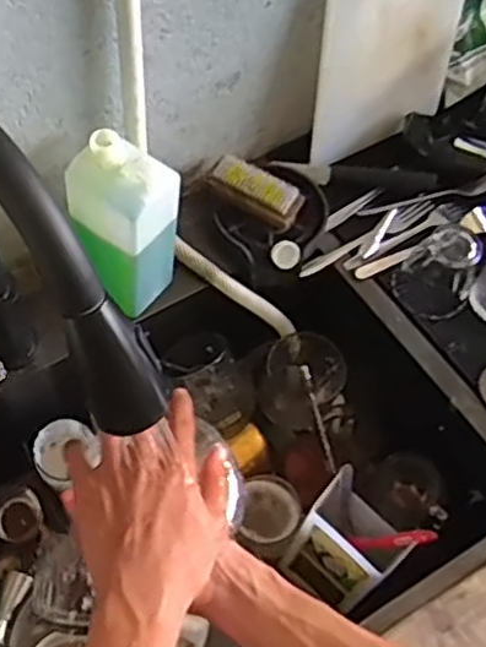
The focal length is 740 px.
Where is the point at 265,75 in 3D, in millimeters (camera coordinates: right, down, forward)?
(23, -275, 818)

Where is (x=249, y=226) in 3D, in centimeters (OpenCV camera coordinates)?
(0.5, -11.1, 84.0)

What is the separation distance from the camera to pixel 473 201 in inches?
35.76

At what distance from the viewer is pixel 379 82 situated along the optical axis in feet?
2.868

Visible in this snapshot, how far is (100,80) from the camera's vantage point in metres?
0.669

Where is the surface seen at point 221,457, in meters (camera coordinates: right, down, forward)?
(-0.019, 0.101, 0.575)

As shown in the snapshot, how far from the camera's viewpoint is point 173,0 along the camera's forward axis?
647 millimetres

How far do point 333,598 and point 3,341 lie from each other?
44.4cm

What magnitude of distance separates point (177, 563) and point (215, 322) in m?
0.413

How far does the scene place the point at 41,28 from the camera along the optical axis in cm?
58.0

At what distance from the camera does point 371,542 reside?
824 mm

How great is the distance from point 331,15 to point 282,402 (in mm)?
426

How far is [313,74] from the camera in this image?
2.795 ft

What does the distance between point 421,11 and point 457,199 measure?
0.212 m

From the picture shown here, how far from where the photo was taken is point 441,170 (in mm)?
930

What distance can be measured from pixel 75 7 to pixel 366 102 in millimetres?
405

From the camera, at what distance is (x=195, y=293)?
82.8cm
